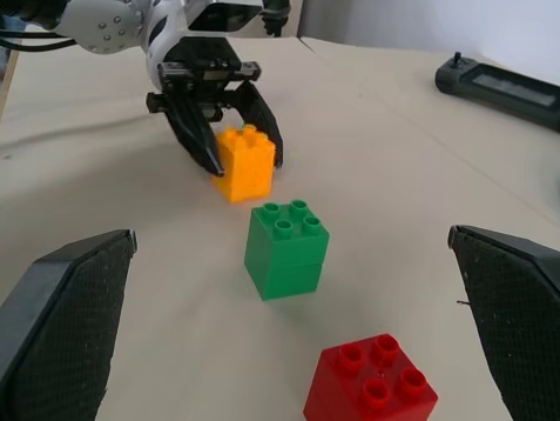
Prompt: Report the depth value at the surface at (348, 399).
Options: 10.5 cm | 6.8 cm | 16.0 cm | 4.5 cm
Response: 16.0 cm

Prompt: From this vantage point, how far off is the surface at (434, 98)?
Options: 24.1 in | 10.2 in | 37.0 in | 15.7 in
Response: 24.1 in

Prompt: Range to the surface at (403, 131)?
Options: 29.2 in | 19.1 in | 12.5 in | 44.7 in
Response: 19.1 in

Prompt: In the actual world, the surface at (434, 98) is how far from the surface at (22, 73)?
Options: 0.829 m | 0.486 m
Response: 0.486 m

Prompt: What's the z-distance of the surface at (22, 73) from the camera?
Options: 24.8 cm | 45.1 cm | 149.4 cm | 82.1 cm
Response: 45.1 cm

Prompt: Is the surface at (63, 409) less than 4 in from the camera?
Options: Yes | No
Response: Yes

